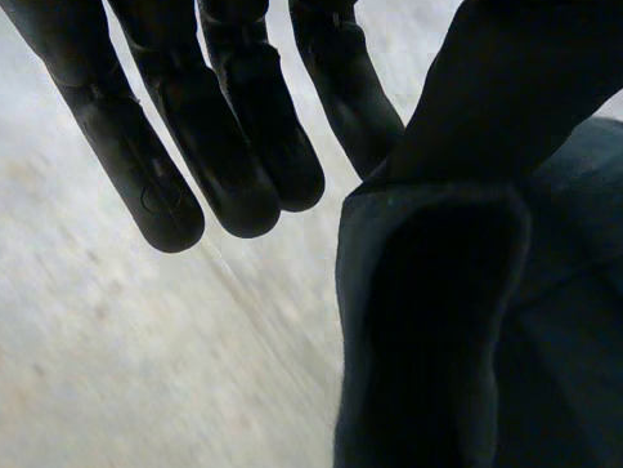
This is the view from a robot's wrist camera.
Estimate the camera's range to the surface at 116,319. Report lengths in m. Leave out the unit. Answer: 0.683
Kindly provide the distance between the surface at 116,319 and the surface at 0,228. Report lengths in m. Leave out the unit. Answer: 0.226
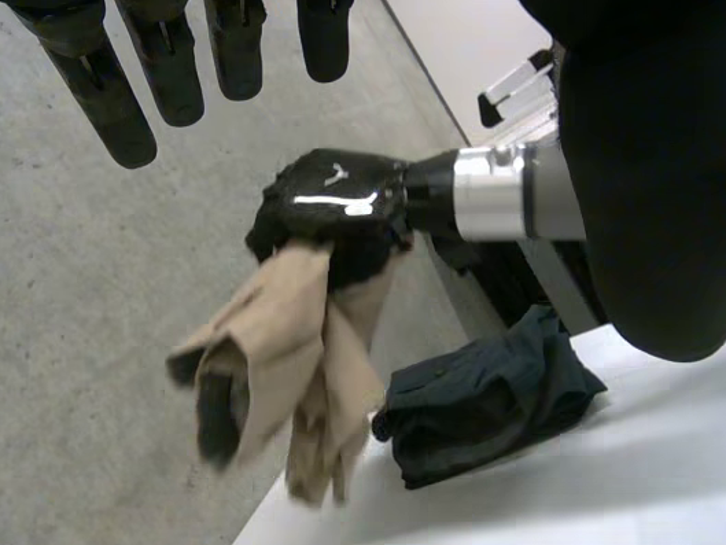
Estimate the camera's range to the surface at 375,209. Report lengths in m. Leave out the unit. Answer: 0.359
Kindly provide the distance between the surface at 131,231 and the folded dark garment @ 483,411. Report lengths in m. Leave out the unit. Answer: 0.598
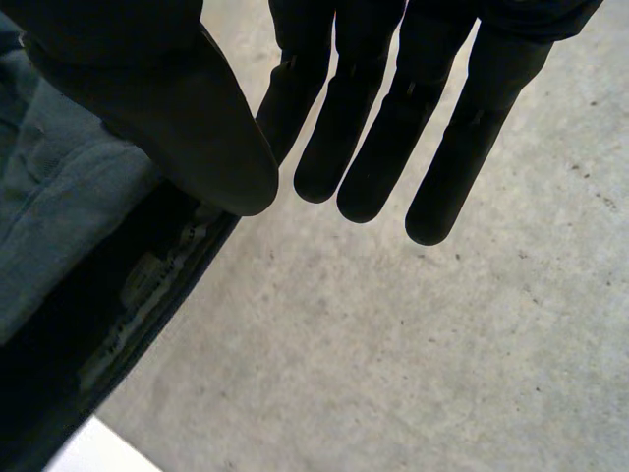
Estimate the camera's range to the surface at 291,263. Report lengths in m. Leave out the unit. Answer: 0.724
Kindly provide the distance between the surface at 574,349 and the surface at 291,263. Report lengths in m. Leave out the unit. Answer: 0.498
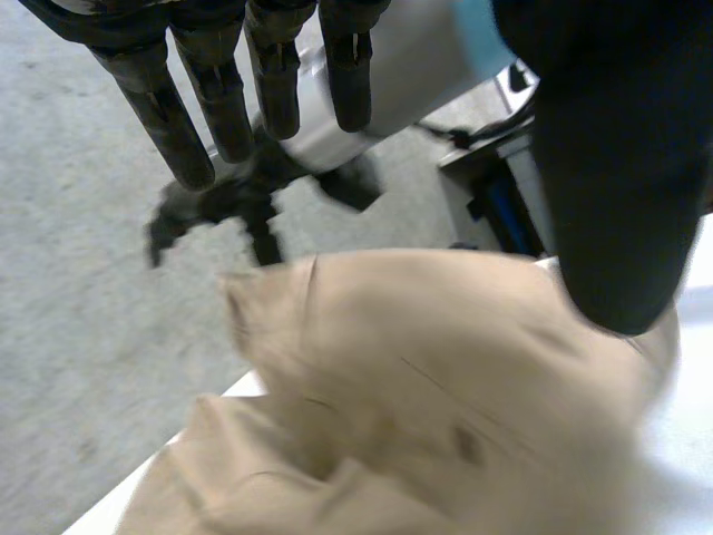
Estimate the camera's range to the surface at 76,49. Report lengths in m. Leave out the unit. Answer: 0.789
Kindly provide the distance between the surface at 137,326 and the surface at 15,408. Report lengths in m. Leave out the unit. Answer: 0.199
